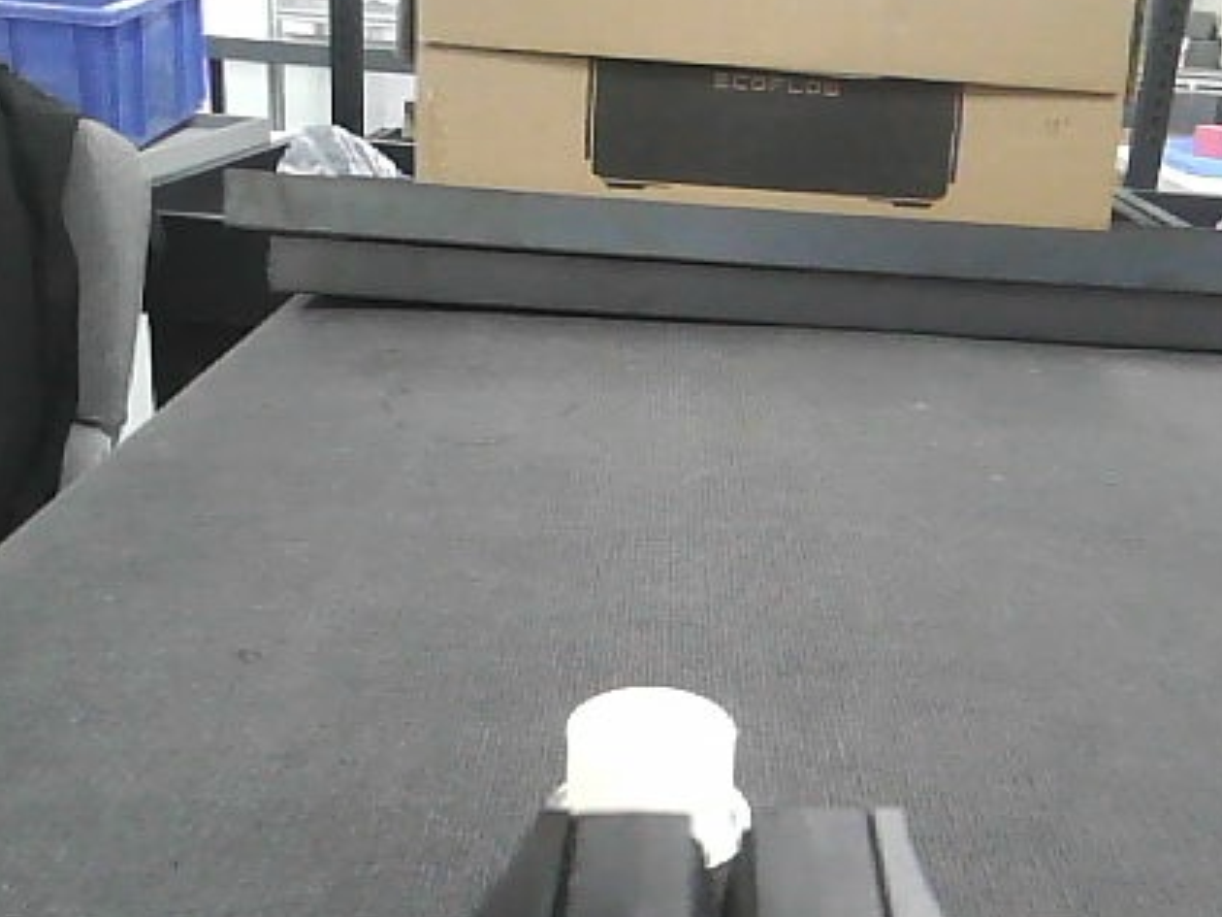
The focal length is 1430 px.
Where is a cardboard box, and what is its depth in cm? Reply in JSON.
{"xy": [865, 36], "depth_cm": 93.9}
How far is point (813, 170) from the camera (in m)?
0.961
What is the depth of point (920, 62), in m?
0.945
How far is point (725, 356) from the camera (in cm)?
88.5
